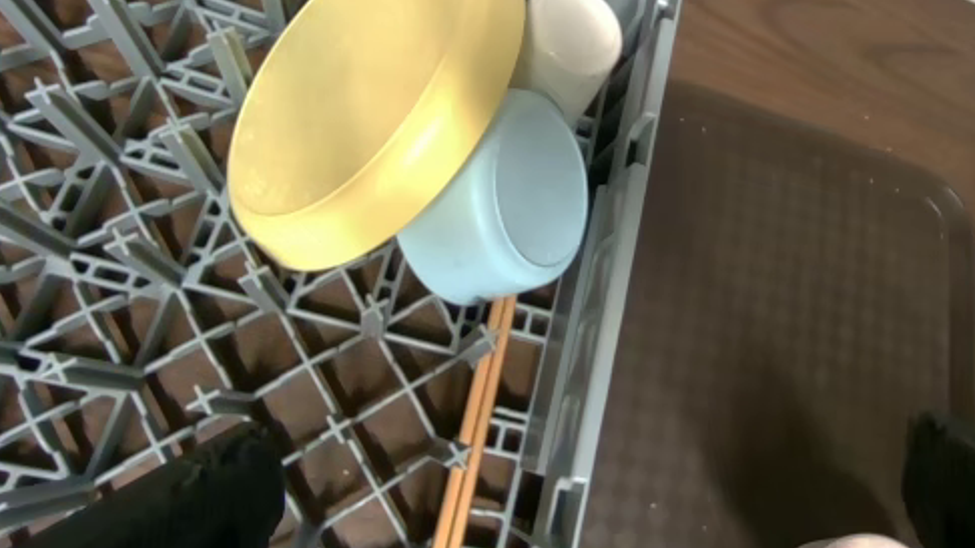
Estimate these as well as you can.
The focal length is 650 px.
what's the side-to-side gap from the fingers to the yellow plate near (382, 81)
Left 3.3 inches
How far is it, along the gripper's heading, from the fingertips to the brown tray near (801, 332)?
12.0 inches
For alignment with the brown tray, is a left correction of the hand required?
Nope
